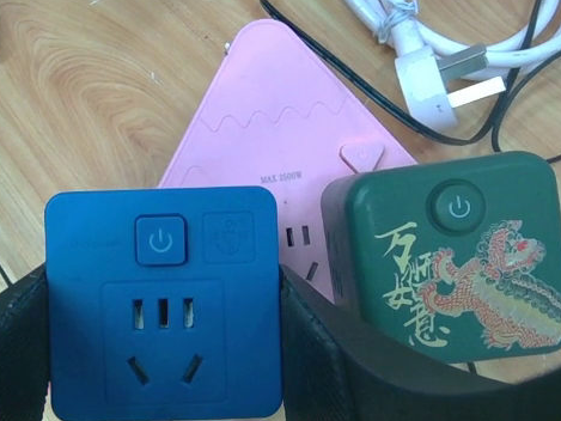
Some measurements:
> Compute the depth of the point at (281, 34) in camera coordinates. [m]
0.205 m.
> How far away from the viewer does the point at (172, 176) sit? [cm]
20.2 cm.
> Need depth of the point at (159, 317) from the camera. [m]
0.122 m.
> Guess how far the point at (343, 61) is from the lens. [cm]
25.8 cm.
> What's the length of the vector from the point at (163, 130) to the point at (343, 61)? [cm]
9.4 cm.
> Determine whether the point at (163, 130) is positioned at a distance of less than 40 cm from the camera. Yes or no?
Yes.
